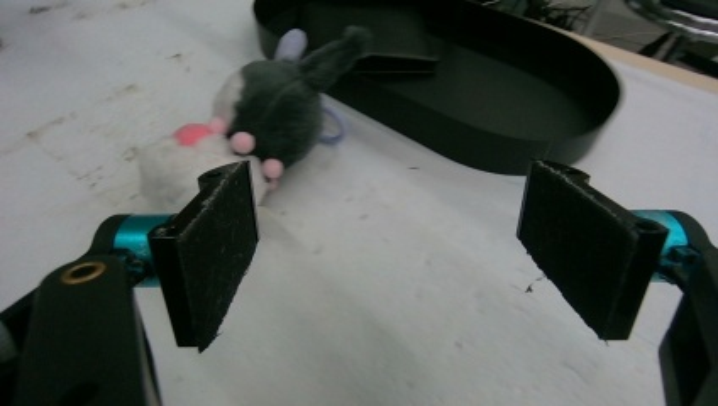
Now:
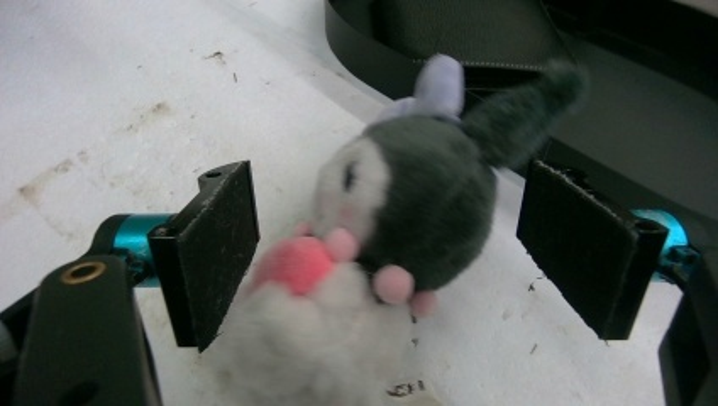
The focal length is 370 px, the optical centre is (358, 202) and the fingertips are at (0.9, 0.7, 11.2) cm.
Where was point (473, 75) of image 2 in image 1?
[364, 64]
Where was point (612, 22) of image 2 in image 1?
[471, 29]
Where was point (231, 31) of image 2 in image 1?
[188, 41]
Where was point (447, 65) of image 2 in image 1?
[296, 32]
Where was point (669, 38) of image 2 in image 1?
[509, 38]
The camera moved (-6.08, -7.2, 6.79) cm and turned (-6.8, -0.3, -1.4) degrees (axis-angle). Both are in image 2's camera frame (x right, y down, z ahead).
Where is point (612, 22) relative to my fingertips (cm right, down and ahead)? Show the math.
Same point in image 1: (471, 29)
Lens distortion: small
Corrected for the turn = (471, 29) rotated by (6.8, 0.3, 1.4) degrees = (486, -25)
Shift in x = 486 - 612 = -126 px
Pixels from centre = 486 - 358 = 128 px
Depth = (focal length * move right - pixels from centre * move ahead) / shift = (370 * (-6.08) - 128 * 6.79) / (-126) = (-2249.6 - 869.12) / (-126) = -3118.72 / (-126) = 24.8 cm
Right of the camera: about 17.2 cm
Down from the camera: about -12.2 cm
From the fingertips = (right, down, depth) - fingertips = (17.2, -12.2, 24.8) - (0.9, 0.7, 11.2) = (16.3, -12.9, 13.6) cm
Between the fingers? no
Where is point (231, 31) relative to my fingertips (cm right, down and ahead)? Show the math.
Same point in image 1: (188, 41)
Lens distortion: small
Corrected for the turn = (188, 41) rotated by (6.8, 0.3, 1.4) degrees = (185, -18)
Shift in y = -18 - 31 = -49 px
Pixels from centre = -18 - 202 = -220 px
Depth = (focal length * move down - pixels from centre * move ahead) / shift = (370 * (-7.2) - (-220) * 6.79) / (-49) = (-2664 - (-1493.8)) / (-49) = -1170.2 / (-49) = 23.9 cm
Right of the camera: about -8.3 cm
Down from the camera: about -11.2 cm
From the fingertips = (right, down, depth) - fingertips = (-8.3, -11.2, 23.9) - (0.9, 0.7, 11.2) = (-9.2, -11.9, 12.7) cm
Between the fingers? no
